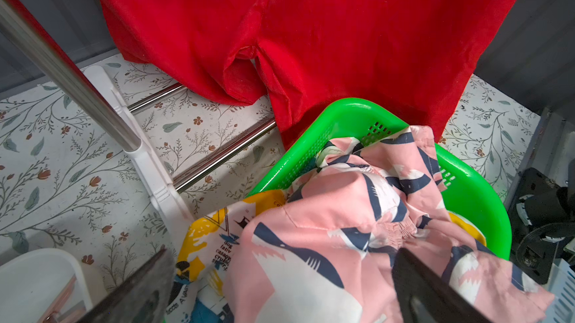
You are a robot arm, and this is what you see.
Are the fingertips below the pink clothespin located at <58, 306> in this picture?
no
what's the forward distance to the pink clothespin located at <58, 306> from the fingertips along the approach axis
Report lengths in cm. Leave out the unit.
7.9
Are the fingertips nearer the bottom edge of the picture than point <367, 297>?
no
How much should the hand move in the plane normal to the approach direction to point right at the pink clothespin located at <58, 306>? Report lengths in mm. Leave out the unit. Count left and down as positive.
(253, 189)
